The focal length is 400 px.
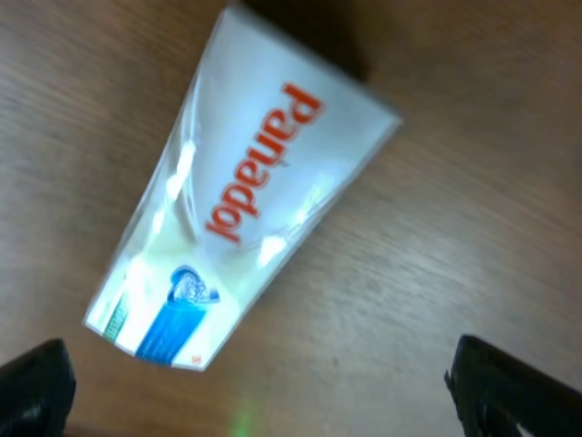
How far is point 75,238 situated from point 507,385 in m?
0.149

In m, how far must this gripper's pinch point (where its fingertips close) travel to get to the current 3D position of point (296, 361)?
0.106

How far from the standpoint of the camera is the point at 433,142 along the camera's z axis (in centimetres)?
13.5

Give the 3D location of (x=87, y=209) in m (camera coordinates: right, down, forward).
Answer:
(-0.077, -0.003, 0.144)

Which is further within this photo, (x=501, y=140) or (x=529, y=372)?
(x=501, y=140)

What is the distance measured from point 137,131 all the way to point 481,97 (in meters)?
0.112

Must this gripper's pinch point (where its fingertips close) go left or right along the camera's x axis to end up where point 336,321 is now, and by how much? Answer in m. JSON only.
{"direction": "right", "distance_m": 0.027}

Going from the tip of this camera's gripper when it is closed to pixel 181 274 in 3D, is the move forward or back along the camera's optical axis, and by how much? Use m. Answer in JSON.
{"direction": "forward", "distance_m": 0.023}

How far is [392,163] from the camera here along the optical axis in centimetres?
13.9

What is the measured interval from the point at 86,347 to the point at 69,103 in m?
0.123

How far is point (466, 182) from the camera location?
0.470 feet

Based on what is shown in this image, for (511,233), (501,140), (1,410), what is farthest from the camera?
(511,233)

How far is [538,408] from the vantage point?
0.069 m

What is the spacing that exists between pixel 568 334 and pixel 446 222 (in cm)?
9.3

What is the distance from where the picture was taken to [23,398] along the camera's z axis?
0.072 meters

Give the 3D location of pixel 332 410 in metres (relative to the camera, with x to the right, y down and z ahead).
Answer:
(0.023, 0.106, 0.218)

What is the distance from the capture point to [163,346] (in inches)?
5.19

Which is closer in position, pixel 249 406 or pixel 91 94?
pixel 91 94

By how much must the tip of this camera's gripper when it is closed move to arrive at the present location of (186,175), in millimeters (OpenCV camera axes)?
(-20, -45, 5)

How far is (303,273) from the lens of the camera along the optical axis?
0.164 meters

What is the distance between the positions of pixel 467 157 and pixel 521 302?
80 mm

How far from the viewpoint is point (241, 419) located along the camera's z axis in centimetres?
22.2

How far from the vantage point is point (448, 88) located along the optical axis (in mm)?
125

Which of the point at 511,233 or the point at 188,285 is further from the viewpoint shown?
the point at 511,233

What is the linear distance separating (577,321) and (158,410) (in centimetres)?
21.5

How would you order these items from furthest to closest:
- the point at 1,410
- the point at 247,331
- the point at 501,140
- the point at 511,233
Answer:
the point at 247,331, the point at 511,233, the point at 501,140, the point at 1,410

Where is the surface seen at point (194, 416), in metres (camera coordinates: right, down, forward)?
(-0.055, 0.113, 0.221)
